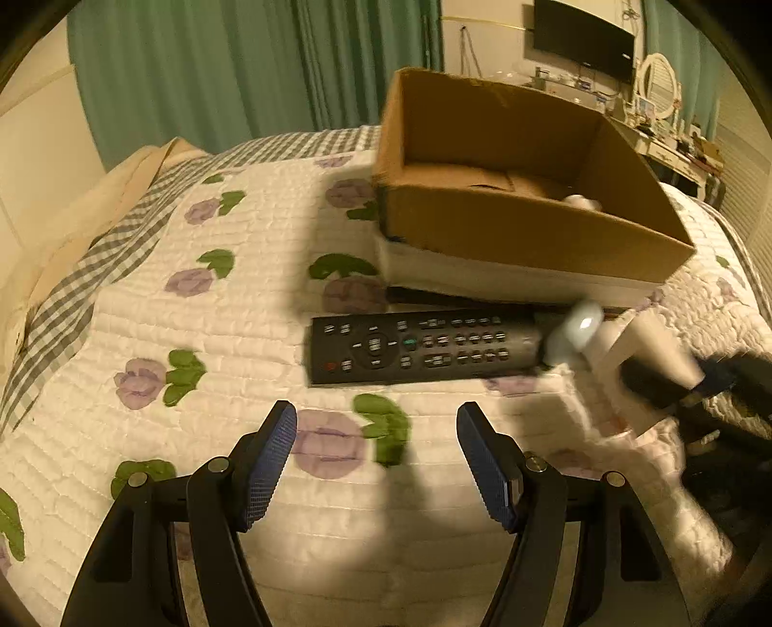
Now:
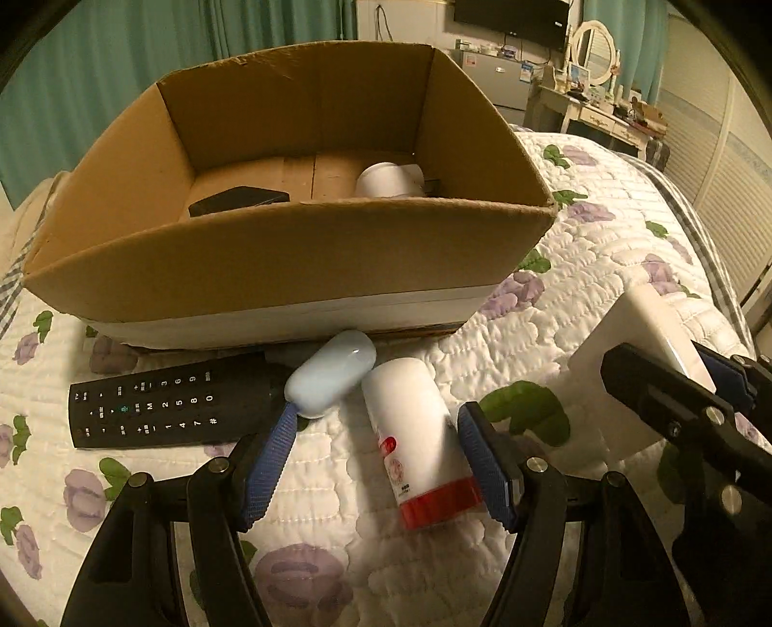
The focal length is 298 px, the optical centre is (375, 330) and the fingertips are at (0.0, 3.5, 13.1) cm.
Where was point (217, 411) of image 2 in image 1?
[505, 347]
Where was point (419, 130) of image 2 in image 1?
[578, 170]
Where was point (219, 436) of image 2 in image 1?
[498, 370]
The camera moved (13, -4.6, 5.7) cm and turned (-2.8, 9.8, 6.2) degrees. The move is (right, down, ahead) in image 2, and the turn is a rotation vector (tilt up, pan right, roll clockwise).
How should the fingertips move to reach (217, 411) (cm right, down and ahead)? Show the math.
Match in image 1: (505, 347)
Lens distortion: too large to triangulate
Depth by eye ≈ 12.8 cm
Right of the camera ≈ -7.8 cm
Down from the camera ≈ 4.0 cm
From the fingertips = (right, down, depth) - fingertips = (-7.8, 4.0, 12.8) - (0.0, 3.5, 13.1) = (-7.8, 0.5, -0.3) cm
Between the fingers? no
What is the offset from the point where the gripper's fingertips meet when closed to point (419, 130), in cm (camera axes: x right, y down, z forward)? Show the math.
Match in image 1: (578, 170)
Lens distortion: too large to triangulate
Depth by eye ≈ 21.0 cm
Right of the camera ≈ 3.7 cm
Down from the camera ≈ -17.0 cm
From the fingertips = (right, down, depth) - fingertips = (3.7, -17.0, 21.0) - (0.0, 3.5, 13.1) = (3.7, -20.5, 7.9) cm
Between the fingers? no
